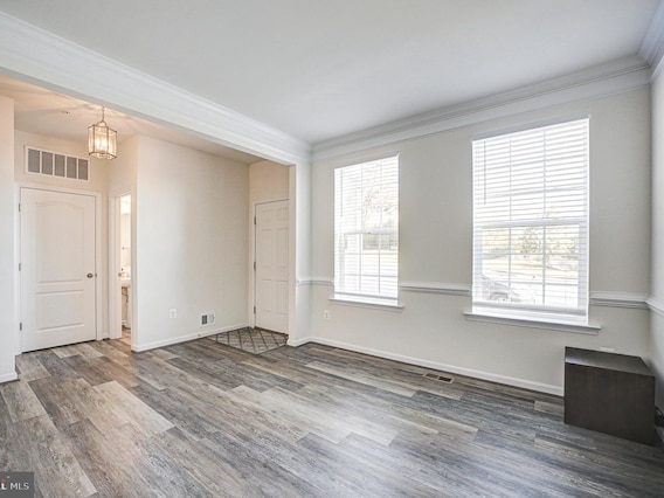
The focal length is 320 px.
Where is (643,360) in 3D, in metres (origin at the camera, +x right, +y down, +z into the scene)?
(2.41, 0.86, 2.55)

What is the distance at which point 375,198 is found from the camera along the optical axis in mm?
4071

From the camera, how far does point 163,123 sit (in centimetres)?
295

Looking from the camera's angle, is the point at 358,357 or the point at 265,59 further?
the point at 358,357

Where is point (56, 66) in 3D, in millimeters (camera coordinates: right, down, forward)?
(-1939, -1287, 2255)

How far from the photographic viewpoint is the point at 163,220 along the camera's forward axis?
14.7 feet

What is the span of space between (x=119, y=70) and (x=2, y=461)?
2818 mm

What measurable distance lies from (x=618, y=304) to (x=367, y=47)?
282cm

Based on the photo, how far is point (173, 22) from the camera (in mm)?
2102

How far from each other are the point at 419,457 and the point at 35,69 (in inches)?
142

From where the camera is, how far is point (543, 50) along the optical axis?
2.43 m

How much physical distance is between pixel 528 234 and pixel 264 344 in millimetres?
3511

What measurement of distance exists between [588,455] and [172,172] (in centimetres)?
521

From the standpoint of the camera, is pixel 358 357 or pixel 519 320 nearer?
pixel 519 320

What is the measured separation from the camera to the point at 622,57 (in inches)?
99.6

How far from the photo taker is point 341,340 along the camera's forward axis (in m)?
4.35

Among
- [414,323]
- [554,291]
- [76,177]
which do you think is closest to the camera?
[554,291]

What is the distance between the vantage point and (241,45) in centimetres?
234

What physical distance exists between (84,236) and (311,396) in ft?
13.2

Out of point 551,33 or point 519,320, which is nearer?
point 551,33

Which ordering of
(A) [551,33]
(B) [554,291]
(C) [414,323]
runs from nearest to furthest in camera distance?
(A) [551,33] < (B) [554,291] < (C) [414,323]

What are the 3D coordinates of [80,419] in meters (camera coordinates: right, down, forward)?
(-1.96, 1.32, 2.49)

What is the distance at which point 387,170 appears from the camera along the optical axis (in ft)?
13.0
